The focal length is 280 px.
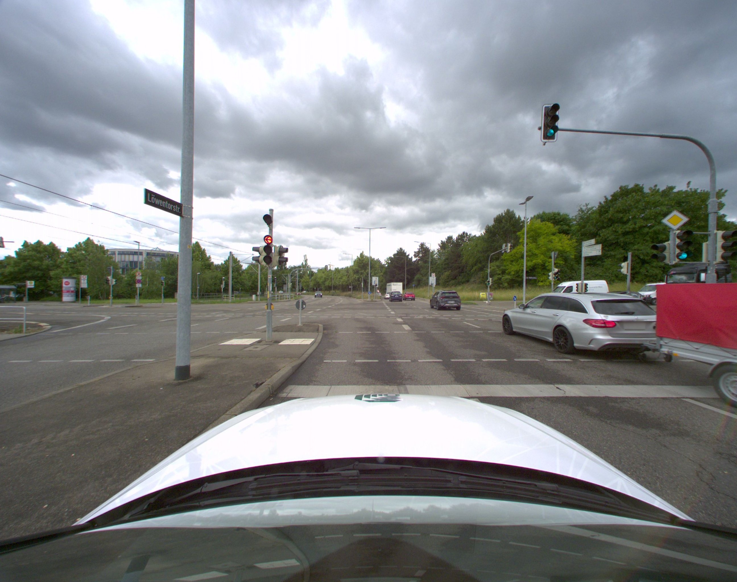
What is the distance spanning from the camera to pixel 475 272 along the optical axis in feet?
218

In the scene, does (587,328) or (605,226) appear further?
(605,226)

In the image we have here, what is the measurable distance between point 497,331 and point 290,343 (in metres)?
7.25

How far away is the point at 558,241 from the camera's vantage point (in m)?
43.1

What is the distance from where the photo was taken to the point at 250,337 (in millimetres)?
8923

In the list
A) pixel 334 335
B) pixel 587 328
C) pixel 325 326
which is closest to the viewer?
pixel 587 328

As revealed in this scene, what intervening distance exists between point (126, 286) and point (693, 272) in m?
81.5

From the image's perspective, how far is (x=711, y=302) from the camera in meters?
3.90

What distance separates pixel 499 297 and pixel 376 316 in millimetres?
26516

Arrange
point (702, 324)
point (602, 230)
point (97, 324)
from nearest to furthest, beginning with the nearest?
1. point (702, 324)
2. point (97, 324)
3. point (602, 230)

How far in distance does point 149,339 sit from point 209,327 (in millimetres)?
3002

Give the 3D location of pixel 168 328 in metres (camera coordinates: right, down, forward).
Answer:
(-8.92, 1.67, 11.99)

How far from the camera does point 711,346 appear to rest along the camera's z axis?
13.0 feet

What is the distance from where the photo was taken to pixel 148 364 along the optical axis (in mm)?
5399

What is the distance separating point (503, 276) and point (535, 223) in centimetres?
1027

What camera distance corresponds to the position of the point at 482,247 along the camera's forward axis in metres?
54.2

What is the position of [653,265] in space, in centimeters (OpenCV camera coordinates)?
(4118, -345, 4052)

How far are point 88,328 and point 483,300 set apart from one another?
37.5 meters

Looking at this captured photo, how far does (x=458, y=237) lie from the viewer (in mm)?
70862

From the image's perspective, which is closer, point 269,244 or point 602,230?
point 269,244

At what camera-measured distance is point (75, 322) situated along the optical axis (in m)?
14.7

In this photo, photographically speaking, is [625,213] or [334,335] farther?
[625,213]

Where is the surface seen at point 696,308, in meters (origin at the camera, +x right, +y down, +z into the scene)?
(4.80, 0.28, 4.10)
